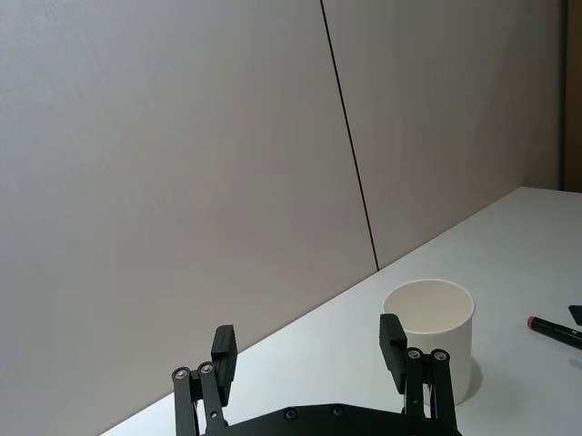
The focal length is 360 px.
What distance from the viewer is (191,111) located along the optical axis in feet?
1.424

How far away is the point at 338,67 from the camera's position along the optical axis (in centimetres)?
52.0

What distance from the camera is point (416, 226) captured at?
0.662 m

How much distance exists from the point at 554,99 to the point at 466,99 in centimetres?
29.9

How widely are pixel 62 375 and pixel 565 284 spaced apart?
0.659 m

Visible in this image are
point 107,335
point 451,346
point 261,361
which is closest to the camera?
point 451,346

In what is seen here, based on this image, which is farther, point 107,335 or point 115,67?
point 107,335

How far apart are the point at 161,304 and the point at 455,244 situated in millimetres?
506

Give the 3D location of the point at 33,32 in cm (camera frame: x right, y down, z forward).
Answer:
(-25.5, -17.8, 34.9)

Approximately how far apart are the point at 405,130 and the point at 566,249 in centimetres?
31.7

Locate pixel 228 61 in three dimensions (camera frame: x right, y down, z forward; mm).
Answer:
(-80, -189, 445)

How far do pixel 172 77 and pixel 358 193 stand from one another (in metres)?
0.324

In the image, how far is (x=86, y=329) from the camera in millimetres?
422

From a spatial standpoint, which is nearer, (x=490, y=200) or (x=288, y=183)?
(x=288, y=183)

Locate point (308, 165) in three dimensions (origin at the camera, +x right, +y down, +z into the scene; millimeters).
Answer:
(24, -69, 528)

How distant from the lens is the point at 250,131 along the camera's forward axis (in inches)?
18.72

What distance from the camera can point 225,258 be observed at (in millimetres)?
491

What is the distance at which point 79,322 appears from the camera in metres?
0.417

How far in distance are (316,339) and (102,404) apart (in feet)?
0.941

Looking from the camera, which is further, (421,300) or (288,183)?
(288,183)

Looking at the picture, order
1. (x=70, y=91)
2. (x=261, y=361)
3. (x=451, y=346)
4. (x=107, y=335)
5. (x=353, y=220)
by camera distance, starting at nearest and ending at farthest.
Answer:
(x=451, y=346) < (x=70, y=91) < (x=107, y=335) < (x=261, y=361) < (x=353, y=220)

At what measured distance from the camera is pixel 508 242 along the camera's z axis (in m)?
0.614

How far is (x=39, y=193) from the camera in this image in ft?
1.232
